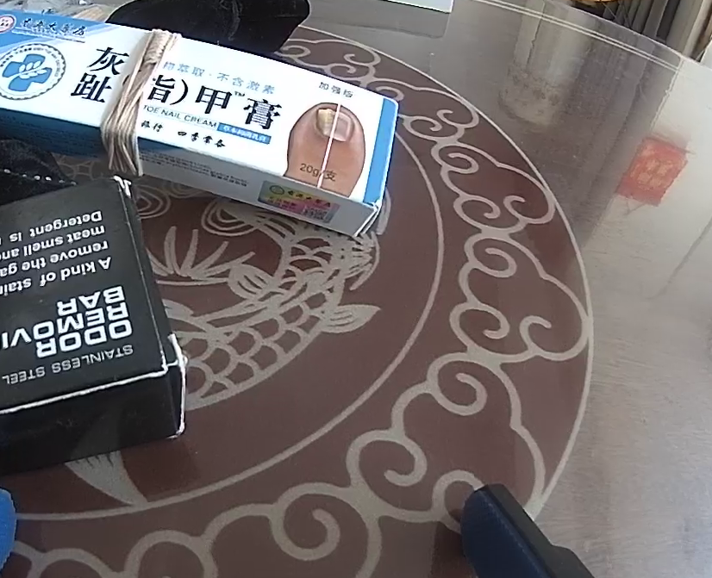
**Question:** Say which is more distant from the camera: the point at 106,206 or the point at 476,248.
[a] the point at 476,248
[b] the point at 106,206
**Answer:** [a]

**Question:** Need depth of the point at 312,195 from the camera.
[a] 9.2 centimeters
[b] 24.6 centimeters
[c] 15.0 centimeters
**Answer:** [c]

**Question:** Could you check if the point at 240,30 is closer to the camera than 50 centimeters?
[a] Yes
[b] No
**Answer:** [a]

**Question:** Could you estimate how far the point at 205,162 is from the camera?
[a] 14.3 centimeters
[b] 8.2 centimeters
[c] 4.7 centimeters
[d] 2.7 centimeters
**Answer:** [a]

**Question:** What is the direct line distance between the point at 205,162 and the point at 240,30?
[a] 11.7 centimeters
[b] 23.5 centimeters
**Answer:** [a]

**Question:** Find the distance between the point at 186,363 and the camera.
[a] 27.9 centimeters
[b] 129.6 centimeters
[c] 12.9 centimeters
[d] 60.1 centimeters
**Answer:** [c]

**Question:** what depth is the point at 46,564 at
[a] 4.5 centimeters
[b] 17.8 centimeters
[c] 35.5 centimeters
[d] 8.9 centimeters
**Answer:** [d]

